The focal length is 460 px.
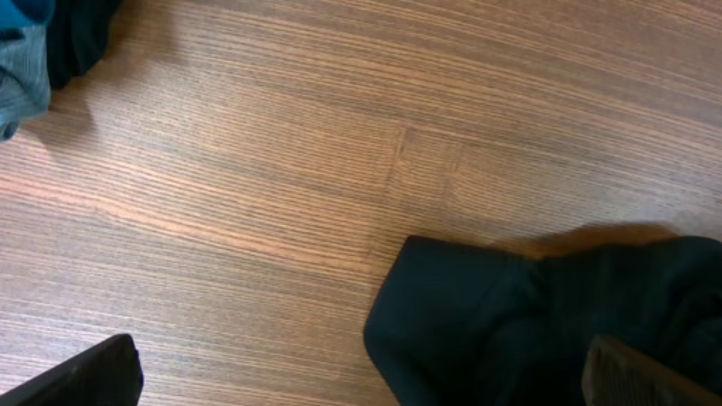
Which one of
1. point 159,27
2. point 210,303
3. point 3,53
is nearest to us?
point 3,53

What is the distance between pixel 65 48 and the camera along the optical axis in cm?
23.4

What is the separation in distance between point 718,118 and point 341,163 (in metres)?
0.243

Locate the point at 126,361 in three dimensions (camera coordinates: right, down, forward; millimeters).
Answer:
(-47, 32, 92)

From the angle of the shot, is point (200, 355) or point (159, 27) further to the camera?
point (200, 355)

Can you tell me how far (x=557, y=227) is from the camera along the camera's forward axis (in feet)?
0.959

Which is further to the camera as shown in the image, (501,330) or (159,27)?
(501,330)

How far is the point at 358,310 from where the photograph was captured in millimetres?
293

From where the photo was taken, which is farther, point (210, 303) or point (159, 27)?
point (210, 303)

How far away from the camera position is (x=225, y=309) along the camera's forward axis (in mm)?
287

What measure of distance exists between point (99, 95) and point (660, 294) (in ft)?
1.167

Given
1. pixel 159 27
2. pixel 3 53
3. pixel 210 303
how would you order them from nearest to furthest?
pixel 3 53 < pixel 159 27 < pixel 210 303

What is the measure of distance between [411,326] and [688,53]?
243mm

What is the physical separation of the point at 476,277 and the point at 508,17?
0.158m

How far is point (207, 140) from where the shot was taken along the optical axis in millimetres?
270

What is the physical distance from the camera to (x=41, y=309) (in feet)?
0.915

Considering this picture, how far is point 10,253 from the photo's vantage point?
27.2 centimetres

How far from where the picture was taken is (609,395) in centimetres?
8.6

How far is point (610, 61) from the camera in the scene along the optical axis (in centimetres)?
27.8

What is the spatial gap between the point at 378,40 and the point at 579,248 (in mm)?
183

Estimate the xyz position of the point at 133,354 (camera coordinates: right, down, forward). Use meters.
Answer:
(-0.047, 0.032, 0.096)

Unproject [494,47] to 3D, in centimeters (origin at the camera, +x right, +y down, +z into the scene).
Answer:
(8.0, -9.3, 27.2)

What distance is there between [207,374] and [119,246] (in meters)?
0.096
